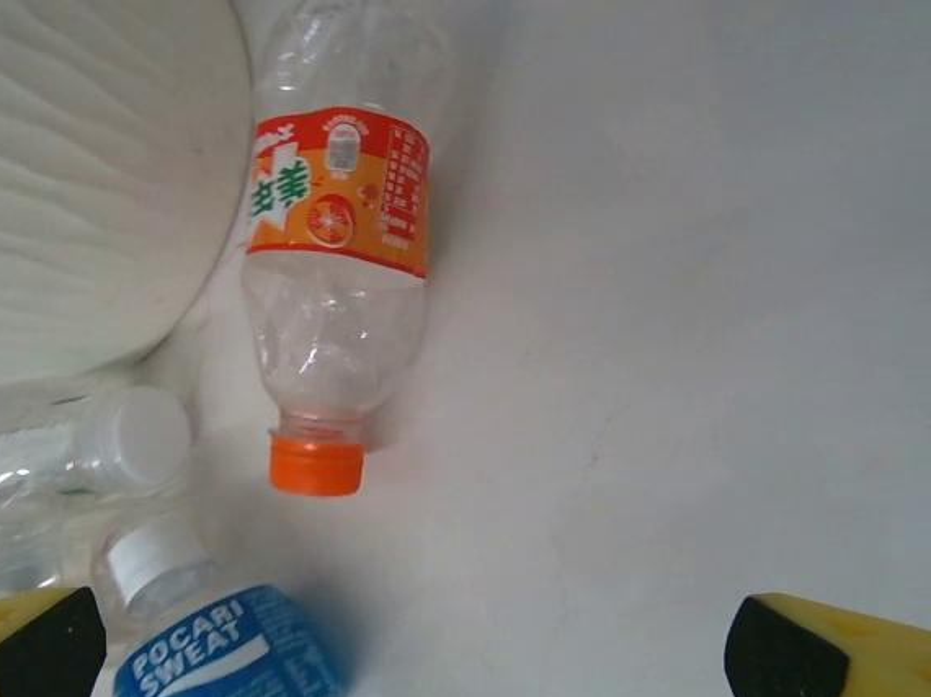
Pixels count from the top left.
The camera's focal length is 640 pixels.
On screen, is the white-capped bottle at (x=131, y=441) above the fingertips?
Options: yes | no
yes
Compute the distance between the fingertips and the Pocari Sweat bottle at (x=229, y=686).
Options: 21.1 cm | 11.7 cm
11.7 cm
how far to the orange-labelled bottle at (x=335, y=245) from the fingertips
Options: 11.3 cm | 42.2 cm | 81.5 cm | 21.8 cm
11.3 cm
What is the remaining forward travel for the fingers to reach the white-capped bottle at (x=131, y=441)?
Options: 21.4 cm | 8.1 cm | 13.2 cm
13.2 cm
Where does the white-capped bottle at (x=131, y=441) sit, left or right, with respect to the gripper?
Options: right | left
left
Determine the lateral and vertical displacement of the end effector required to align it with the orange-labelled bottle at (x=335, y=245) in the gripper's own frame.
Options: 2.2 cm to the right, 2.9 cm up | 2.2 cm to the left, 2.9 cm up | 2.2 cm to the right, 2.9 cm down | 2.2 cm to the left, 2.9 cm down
2.2 cm to the left, 2.9 cm up
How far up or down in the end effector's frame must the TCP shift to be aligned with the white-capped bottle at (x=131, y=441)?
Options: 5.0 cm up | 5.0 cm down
5.0 cm down
